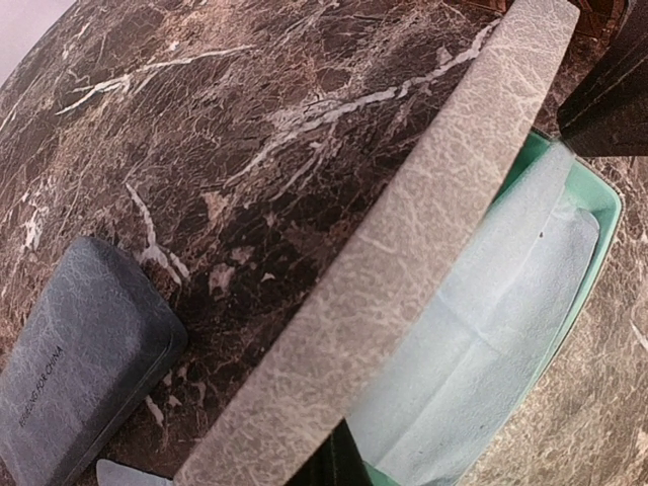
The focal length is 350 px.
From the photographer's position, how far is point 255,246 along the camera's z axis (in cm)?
15.1

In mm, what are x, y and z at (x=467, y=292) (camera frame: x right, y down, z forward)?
(57, 18, 121)

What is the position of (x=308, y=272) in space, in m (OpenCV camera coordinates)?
(-0.003, 0.012, 0.144)

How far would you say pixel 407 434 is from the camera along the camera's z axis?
0.363 feet

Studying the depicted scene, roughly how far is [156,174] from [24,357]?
12.2 cm

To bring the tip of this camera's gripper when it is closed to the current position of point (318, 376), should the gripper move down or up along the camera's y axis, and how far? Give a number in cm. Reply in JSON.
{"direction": "up", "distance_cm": 3.2}

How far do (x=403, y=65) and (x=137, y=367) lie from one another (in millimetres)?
184

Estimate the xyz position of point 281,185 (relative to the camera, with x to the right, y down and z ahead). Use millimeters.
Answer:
(-15, -26, 154)

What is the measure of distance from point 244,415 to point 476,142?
0.064 meters

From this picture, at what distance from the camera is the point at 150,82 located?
0.188 m

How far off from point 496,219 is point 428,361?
0.203 feet

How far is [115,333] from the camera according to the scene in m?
0.118

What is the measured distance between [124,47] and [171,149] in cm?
12.2

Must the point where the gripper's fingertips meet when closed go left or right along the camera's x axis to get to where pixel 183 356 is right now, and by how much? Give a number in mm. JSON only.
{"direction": "left", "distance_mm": 63}

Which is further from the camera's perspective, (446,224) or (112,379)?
(112,379)

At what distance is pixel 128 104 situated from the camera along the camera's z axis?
188mm

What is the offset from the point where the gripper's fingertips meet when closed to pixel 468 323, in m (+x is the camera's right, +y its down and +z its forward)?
(0.055, -0.024, 0.028)

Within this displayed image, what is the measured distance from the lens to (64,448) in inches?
4.46

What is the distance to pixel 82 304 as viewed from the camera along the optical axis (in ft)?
0.407

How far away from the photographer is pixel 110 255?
5.40 inches

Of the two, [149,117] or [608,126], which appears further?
[149,117]

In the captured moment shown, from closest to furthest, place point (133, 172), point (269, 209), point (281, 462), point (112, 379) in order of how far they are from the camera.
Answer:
point (281, 462)
point (112, 379)
point (269, 209)
point (133, 172)

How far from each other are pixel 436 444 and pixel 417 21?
205 mm

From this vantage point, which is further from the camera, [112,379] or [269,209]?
[269,209]

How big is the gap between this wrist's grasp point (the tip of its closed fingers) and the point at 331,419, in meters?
0.047

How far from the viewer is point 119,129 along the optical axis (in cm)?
18.4

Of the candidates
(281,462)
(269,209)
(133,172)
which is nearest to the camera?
(281,462)
